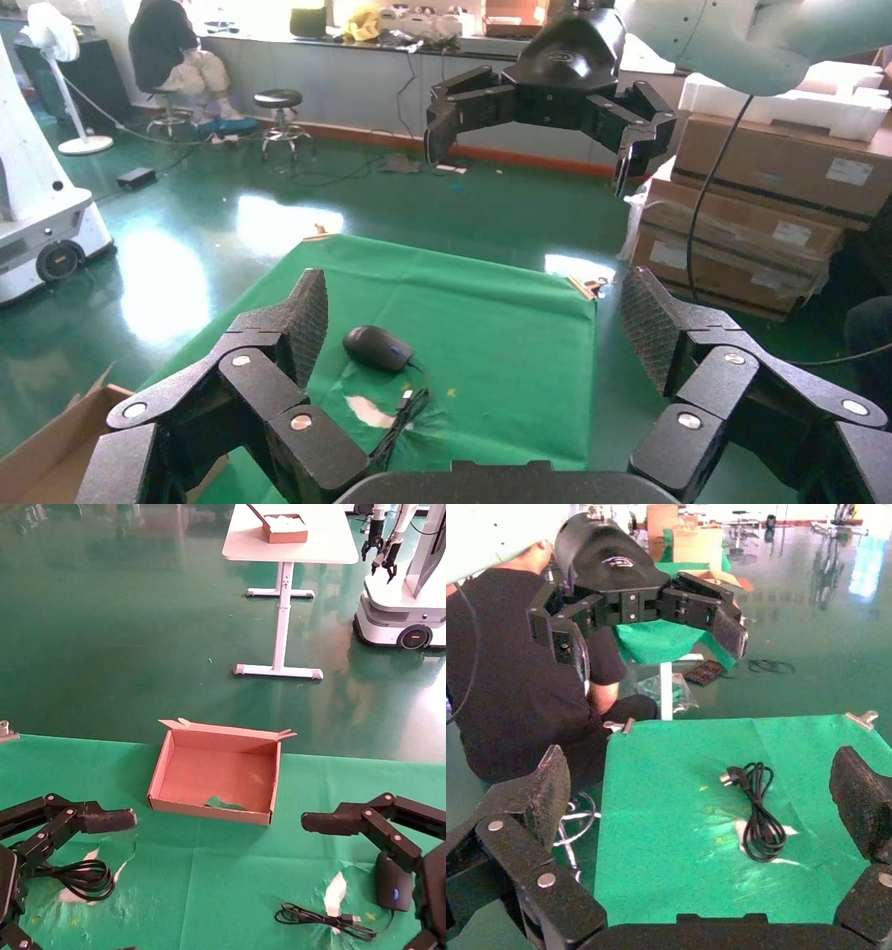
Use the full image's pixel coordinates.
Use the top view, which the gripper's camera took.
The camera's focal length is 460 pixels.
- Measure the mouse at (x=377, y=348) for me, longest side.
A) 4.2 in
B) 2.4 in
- A
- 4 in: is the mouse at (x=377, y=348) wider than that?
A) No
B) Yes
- A
